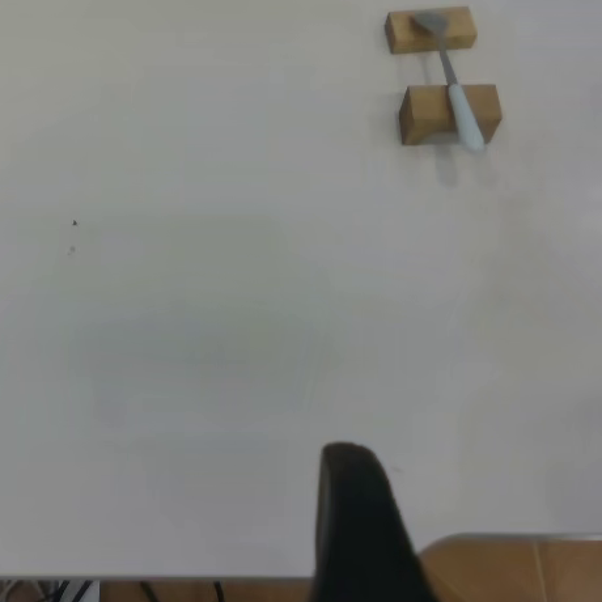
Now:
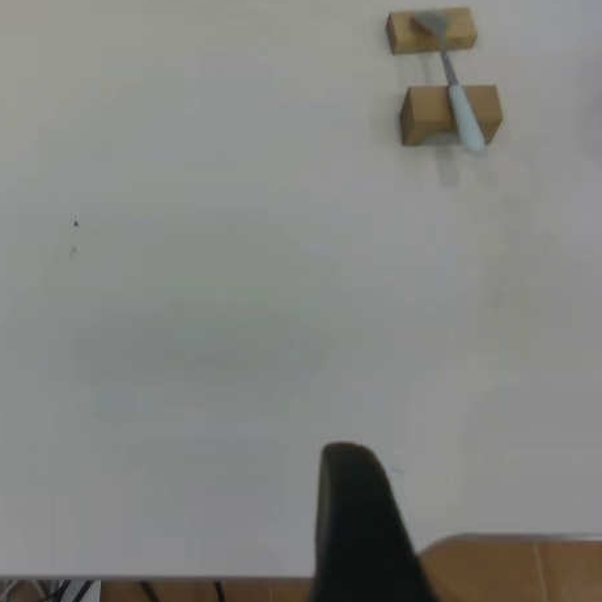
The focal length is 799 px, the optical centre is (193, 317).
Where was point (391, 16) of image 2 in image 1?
[390, 15]
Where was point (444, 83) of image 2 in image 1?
[443, 82]
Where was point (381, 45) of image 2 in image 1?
[380, 44]
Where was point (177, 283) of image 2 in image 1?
[176, 282]
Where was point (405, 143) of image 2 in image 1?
[404, 142]
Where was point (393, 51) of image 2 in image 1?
[392, 50]
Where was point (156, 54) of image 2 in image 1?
[155, 53]
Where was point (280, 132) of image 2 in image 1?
[279, 132]
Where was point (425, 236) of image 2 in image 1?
[425, 235]
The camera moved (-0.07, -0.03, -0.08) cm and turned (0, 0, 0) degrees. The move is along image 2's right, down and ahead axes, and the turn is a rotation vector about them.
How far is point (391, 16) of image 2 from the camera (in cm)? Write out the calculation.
Match in image 1: (390, 15)
Lens distortion: small
With the camera's turn undone = (390, 15) rotated by (0, 0, 0) degrees = (390, 15)
Shift in x = 390 - 391 = -1 px, too small to triangulate
Estimated depth ≈ 60.4 cm
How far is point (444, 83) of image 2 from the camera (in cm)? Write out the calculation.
Match in image 1: (443, 82)
Lens distortion: small
With the camera's turn undone = (443, 82) rotated by (0, 0, 0) degrees = (443, 82)
Shift in x = 443 - 444 = -1 px, too small to triangulate
Estimated depth ≈ 59.2 cm
